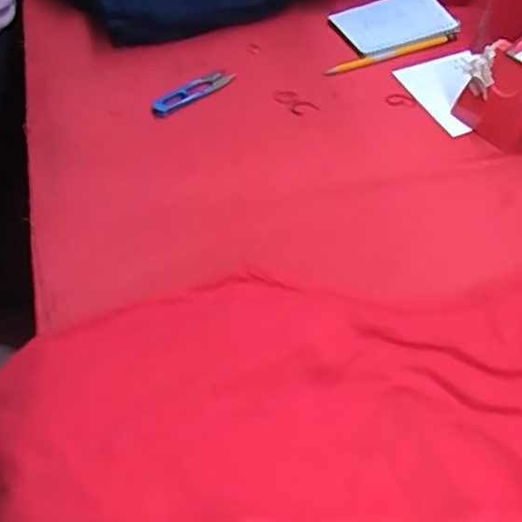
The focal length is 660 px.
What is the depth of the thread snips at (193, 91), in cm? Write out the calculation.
Opposite edges: (152, 112), (232, 73)
Physical size ≈ 9.2 cm
Apparent size = √((232 - 152)² + (112 - 73)²) = 89 px
Distance = focal length × physical size / apparent size = 660 × 9.2 / 89 = 68.2 cm
